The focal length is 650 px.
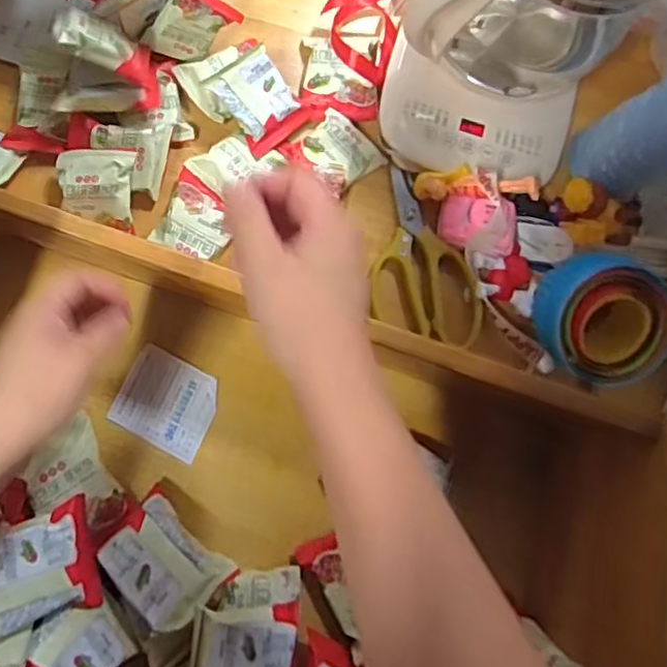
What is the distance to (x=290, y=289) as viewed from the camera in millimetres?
311

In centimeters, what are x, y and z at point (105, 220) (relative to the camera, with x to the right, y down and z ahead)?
(-19.5, -9.5, 52.8)

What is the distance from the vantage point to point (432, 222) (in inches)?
23.88

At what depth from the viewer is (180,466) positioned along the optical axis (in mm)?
534

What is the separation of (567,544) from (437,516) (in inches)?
10.39

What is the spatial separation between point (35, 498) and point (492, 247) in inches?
16.26

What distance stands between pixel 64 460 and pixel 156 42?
361 millimetres

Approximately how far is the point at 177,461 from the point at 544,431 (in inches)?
11.32

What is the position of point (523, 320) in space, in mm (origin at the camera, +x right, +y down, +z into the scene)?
(151, -23, 616)

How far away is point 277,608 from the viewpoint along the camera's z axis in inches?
20.16

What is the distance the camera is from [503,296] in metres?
0.605

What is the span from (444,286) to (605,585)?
0.223m

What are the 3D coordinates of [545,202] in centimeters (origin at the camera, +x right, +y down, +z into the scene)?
(18.1, -12.5, 62.5)

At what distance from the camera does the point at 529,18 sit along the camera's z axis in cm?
55.0

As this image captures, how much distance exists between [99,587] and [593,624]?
1.044 ft

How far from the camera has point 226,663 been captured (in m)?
0.480

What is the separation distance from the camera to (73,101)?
1.625ft

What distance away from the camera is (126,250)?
0.424 metres
